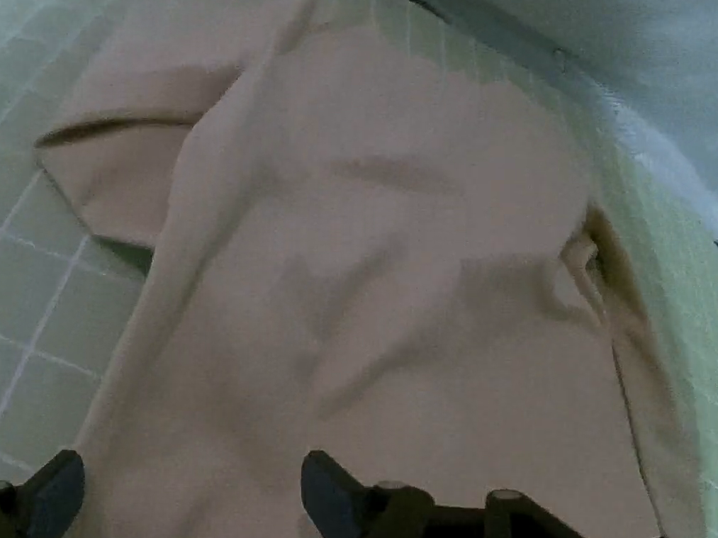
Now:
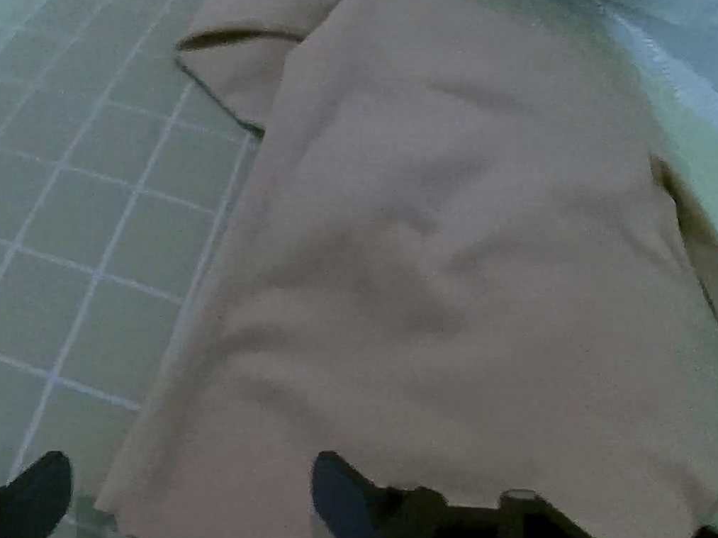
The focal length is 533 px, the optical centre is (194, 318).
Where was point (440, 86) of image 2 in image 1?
[333, 176]
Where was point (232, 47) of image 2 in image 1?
[89, 137]
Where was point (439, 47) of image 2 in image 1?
[346, 124]
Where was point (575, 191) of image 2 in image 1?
[480, 300]
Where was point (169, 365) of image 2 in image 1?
out of view
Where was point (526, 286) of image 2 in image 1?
[381, 434]
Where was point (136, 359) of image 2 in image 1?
out of view
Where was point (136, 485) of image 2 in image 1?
out of view
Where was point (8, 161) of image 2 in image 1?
out of view
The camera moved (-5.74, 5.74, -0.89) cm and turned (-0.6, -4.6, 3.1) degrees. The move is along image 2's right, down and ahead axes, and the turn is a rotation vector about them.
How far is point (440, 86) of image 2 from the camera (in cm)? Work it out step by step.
Same point in image 1: (333, 176)
Lens distortion: too large to triangulate
Depth by eye ≈ 28.1 cm
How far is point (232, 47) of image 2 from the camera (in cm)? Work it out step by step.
Same point in image 1: (89, 137)
Lens distortion: too large to triangulate
Depth by eye ≈ 26.2 cm
